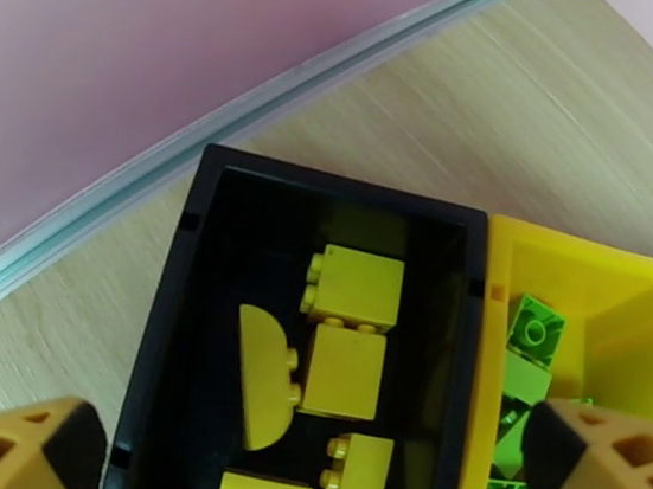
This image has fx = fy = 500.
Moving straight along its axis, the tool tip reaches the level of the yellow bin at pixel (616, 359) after 95 millimeters.
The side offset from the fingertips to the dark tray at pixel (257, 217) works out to 25 millimeters left.
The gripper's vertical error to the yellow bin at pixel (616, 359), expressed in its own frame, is 100 millimeters down.
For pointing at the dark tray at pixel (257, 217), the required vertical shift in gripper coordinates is down.
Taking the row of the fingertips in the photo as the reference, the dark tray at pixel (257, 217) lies above it.
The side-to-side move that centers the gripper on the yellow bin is 167 millimeters right.
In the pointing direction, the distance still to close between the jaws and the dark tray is 134 millimeters.
